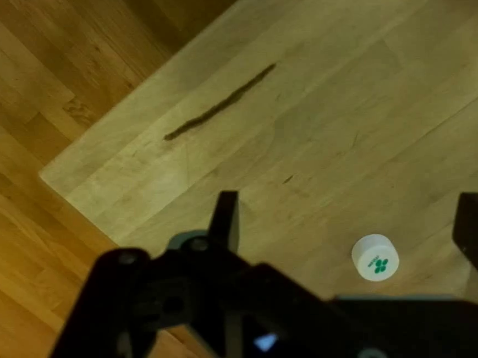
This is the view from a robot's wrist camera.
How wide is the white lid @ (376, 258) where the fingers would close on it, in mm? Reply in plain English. The width of the white lid @ (376, 258) is 30 millimetres.
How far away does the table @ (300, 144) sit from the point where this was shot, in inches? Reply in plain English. The table @ (300, 144) sits 10.2 inches from the camera.
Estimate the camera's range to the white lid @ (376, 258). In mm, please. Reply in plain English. Measured from the camera, the white lid @ (376, 258) is 277 millimetres away.
